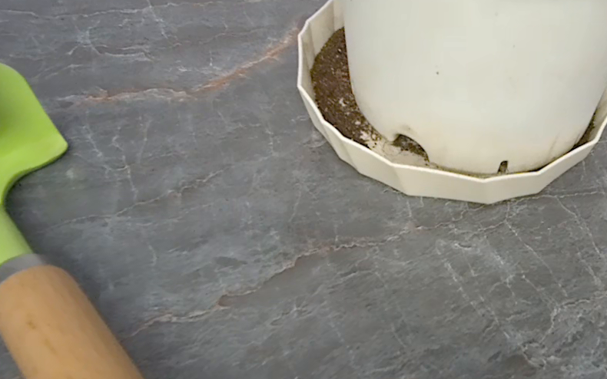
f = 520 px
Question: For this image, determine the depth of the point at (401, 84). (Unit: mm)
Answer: About 208 mm

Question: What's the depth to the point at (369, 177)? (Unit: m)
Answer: About 0.242 m

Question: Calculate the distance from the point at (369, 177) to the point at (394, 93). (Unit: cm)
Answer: About 4.2 cm

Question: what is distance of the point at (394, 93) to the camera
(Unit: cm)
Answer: About 21.6 cm

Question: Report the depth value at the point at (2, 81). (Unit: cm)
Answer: About 25.6 cm

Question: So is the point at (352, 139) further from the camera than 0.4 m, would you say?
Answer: No

